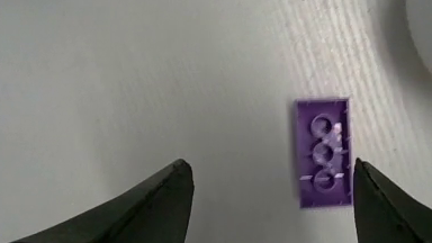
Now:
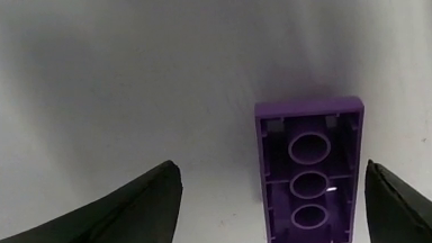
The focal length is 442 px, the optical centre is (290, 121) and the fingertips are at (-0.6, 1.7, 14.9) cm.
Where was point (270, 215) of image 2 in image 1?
[299, 179]
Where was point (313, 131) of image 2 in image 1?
[323, 112]
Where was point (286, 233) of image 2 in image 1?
[310, 194]
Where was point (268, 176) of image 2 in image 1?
[299, 142]
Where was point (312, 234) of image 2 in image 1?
[327, 196]
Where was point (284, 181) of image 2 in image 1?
[308, 151]
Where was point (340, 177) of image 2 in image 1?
[341, 148]
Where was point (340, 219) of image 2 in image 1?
[344, 185]
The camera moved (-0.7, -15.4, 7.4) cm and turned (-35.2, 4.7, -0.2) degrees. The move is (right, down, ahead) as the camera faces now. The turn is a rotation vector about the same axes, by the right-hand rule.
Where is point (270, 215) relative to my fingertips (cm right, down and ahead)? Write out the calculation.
Match in image 1: (299, 179)
Lens distortion: small
Corrected for the turn = (299, 179) rotated by (35.2, -4.7, 0.2) degrees = (261, -112)
Parallax in y = -112 − 215 = -327 px
Pixels from centre = -112 − 121 = -233 px
Depth = (focal length × move down − pixels from centre × move ahead) ÷ parallax = (442 × (-15.4) − (-233) × 7.4) ÷ (-327) = (-6806.8 − (-1724.2)) ÷ (-327) = -5082.6 ÷ (-327) = 15.5 cm
Right of the camera = (x − centre x) × depth ÷ focal length = (270 − 290) × 15.5 ÷ 442 = -0.7 cm
Down from the camera = (y − centre y) × depth ÷ focal length = (215 − 121) × 15.5 ÷ 442 = 3.3 cm
Offset = (right, down, depth) − fingertips = (-0.7, 3.3, 15.5) − (-0.6, 1.7, 14.9) = (-0.1, 1.6, 0.6) cm
Between the fingers? maybe
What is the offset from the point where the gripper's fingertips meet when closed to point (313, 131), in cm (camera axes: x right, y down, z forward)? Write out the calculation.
Match in image 1: (323, 112)
Lens distortion: small
Corrected for the turn = (323, 112) rotated by (35.2, -4.7, 0.2) degrees = (290, -204)
Parallax in y = -204 − 131 = -335 px
Pixels from centre = -204 − 121 = -325 px
Depth = (focal length × move down − pixels from centre × move ahead) ÷ parallax = (442 × (-15.4) − (-325) × 7.4) ÷ (-335) = (-6806.8 − (-2405)) ÷ (-335) = -4401.8 ÷ (-335) = 13.1 cm
Right of the camera = (x − centre x) × depth ÷ focal length = (313 − 290) × 13.1 ÷ 442 = 0.7 cm
Down from the camera = (y − centre y) × depth ÷ focal length = (131 − 121) × 13.1 ÷ 442 = 0.3 cm
Offset = (right, down, depth) − fingertips = (0.7, 0.3, 13.1) − (-0.6, 1.7, 14.9) = (1.3, -1.4, -1.8) cm
Between the fingers? no
